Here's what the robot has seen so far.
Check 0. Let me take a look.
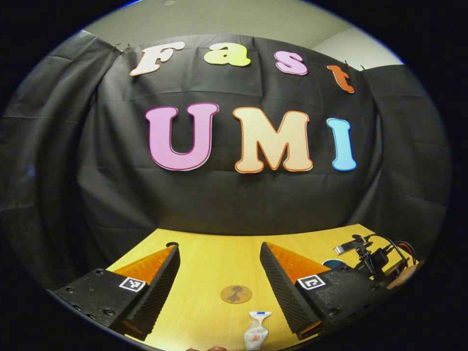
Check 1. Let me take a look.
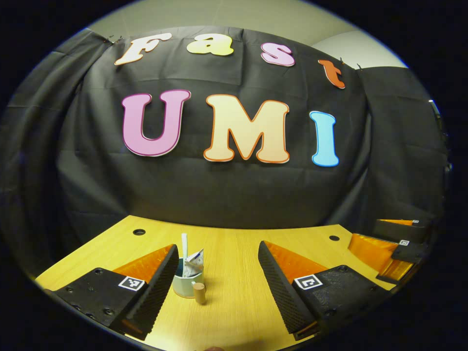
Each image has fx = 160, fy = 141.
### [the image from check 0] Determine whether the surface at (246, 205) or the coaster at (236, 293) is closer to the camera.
The coaster at (236, 293)

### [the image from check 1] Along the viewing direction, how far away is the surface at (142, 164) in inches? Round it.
21 inches

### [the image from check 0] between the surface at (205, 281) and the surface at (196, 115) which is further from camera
The surface at (196, 115)

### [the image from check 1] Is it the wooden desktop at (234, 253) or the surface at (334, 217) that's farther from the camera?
The surface at (334, 217)

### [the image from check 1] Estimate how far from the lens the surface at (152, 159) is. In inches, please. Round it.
21 inches

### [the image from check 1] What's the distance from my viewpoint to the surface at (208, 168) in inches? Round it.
23 inches

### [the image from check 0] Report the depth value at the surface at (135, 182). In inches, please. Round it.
23 inches

